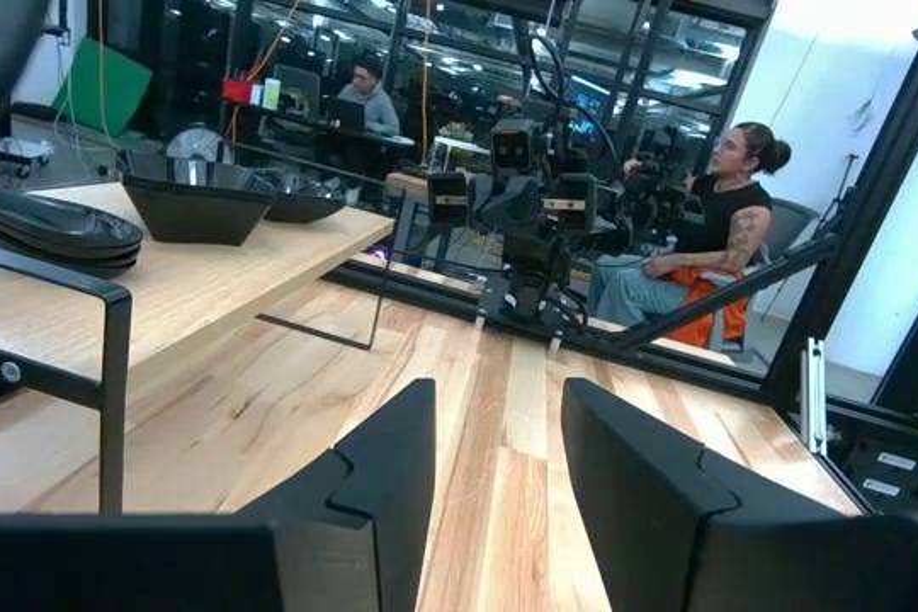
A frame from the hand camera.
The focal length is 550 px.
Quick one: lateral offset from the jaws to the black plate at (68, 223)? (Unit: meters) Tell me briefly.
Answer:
Measured left/right from the fingertips, the black plate at (68, 223) sits 0.190 meters to the left.
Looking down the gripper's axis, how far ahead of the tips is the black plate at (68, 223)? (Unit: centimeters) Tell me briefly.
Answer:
The approach depth from the fingertips to the black plate at (68, 223) is about 15.6 centimeters.
